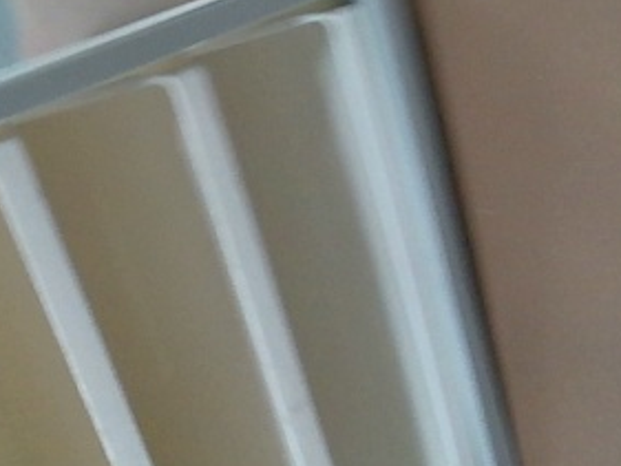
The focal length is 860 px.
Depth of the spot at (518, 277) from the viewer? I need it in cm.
Roughly 33.4 centimetres from the viewpoint.
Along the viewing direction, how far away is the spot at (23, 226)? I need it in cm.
The camera is 25.1 centimetres from the spot at (23, 226).
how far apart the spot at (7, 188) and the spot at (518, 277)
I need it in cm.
I'd say 19.1 centimetres.
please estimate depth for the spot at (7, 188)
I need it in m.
Looks like 0.248 metres.
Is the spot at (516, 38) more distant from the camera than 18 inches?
no
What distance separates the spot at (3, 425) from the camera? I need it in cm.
58.0 centimetres or so.
